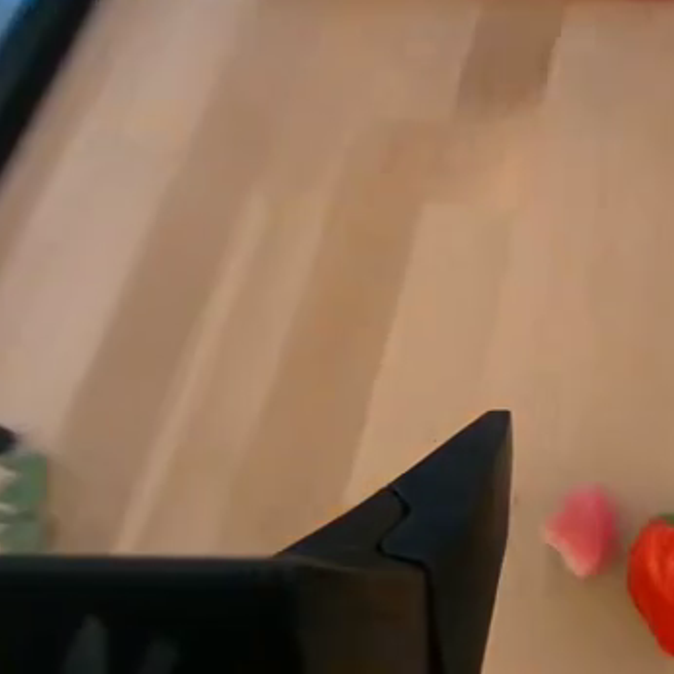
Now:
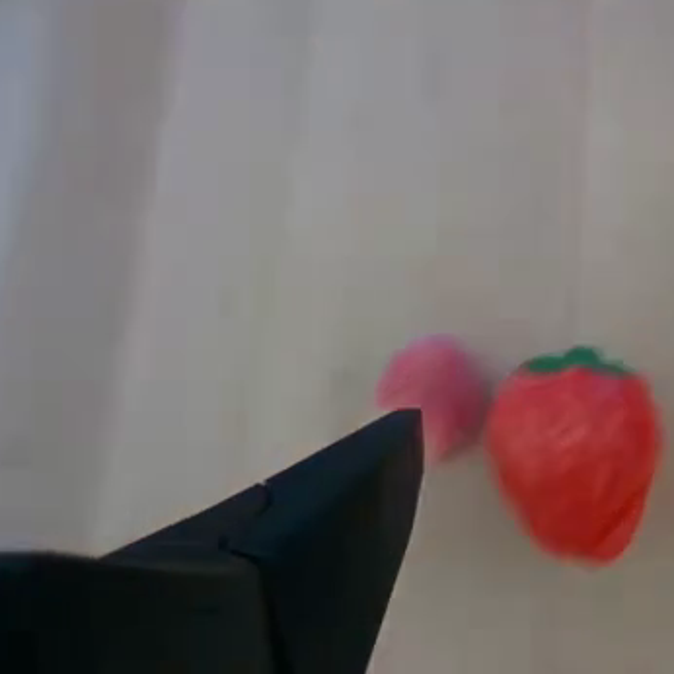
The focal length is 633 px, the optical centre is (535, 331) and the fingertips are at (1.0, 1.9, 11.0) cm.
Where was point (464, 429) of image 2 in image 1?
[611, 559]
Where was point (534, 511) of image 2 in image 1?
[659, 626]
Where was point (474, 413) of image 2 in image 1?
[619, 548]
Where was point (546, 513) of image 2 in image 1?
[668, 628]
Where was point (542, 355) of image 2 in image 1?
[670, 511]
